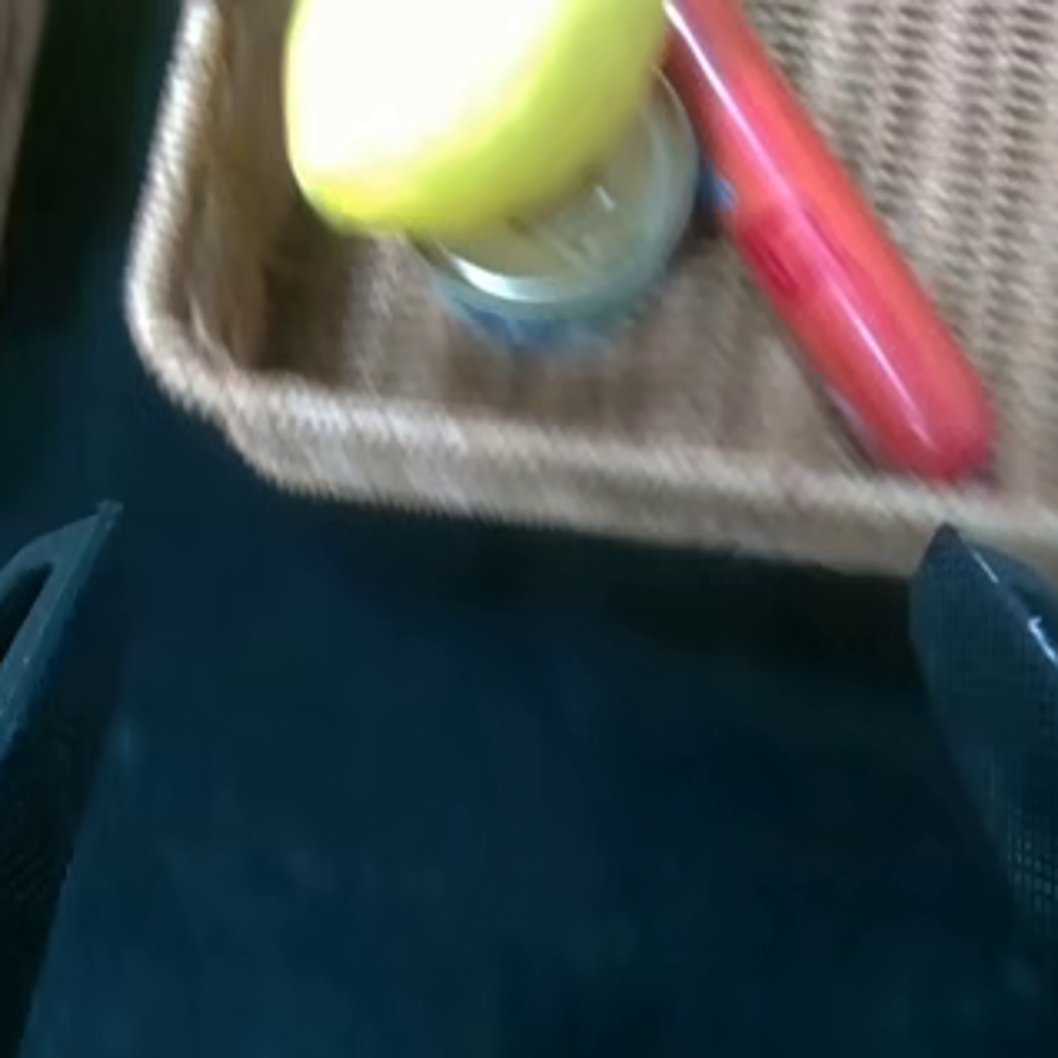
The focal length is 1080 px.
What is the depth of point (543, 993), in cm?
26.1
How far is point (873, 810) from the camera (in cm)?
25.7
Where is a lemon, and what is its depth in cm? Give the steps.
Pixel: (460, 98)
Edges: (287, 118), (630, 118)
Apparent size = 630 - 287 = 343 px
Real size ~ 6.4 cm
Depth = focal length * real size / apparent size = 1080 * 6.4 / 343 = 20.2 cm
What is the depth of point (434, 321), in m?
0.273
